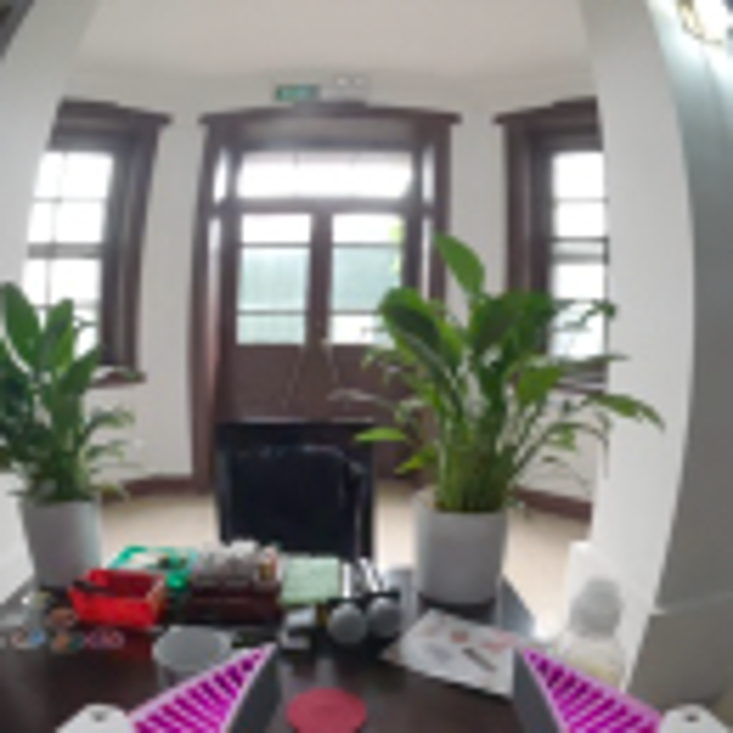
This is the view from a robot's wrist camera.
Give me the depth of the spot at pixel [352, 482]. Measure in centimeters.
117.6
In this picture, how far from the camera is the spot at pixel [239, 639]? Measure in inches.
22.6
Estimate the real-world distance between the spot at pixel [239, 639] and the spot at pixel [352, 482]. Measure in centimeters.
62.3
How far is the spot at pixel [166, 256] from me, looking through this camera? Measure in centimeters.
344.2
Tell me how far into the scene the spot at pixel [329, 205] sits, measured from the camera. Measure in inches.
149.9
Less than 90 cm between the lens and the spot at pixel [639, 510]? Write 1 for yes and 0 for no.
0
